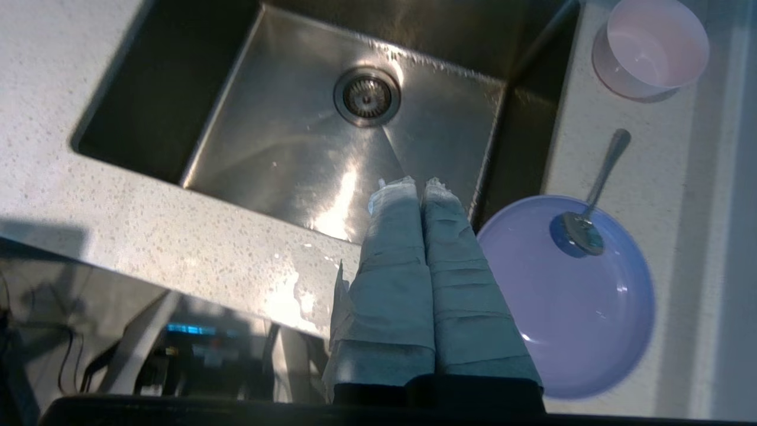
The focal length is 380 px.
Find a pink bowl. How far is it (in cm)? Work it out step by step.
Location: (650, 47)
Endpoints: (593, 49), (708, 49)
Apparent size = 708 − 593 = 115 px
True size ≈ 12.5 cm
Distance = focal length × true size ÷ apparent size = 380 × 12.5 ÷ 115 = 41.3 cm
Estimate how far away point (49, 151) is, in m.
0.388
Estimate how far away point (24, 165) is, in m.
0.384
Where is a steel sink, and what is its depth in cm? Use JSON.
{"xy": [284, 148], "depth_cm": 64.5}
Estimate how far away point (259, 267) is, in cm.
38.1
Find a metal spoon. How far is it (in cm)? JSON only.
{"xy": [584, 233], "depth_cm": 38.5}
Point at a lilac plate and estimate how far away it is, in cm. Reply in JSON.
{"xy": [567, 296], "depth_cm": 39.1}
